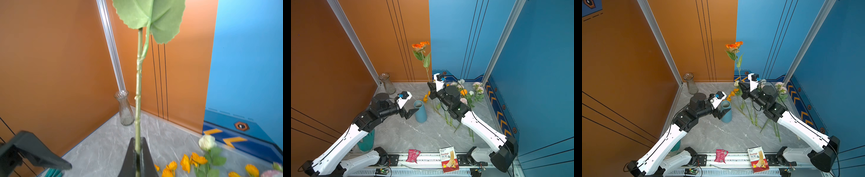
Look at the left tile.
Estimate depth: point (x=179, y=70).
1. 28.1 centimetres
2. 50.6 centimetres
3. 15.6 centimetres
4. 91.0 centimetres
2
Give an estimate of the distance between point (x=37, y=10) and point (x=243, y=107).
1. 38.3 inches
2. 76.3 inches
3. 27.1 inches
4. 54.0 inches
1
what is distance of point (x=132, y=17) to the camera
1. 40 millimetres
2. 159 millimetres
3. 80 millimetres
3
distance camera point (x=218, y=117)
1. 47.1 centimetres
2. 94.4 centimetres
1
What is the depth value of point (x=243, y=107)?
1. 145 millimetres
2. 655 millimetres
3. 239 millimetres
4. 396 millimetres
4
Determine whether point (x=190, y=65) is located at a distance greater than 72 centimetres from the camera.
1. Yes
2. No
2
